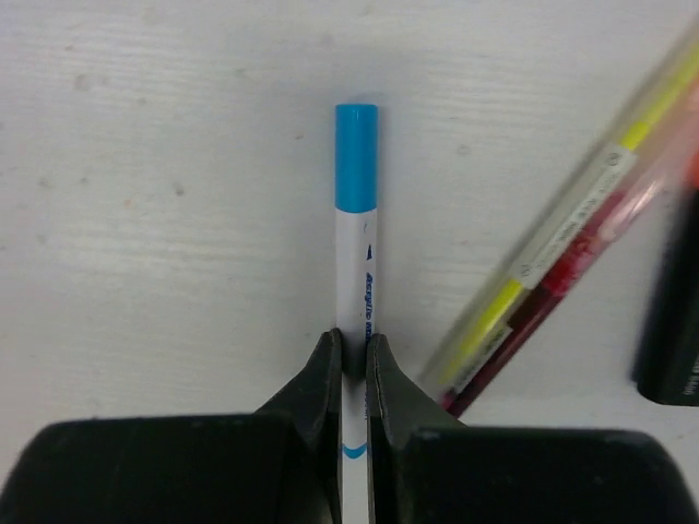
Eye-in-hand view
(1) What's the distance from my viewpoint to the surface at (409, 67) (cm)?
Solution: 12.1
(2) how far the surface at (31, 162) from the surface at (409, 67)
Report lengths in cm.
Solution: 12.0
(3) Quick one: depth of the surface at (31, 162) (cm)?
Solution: 13.3
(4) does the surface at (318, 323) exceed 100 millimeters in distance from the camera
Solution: yes
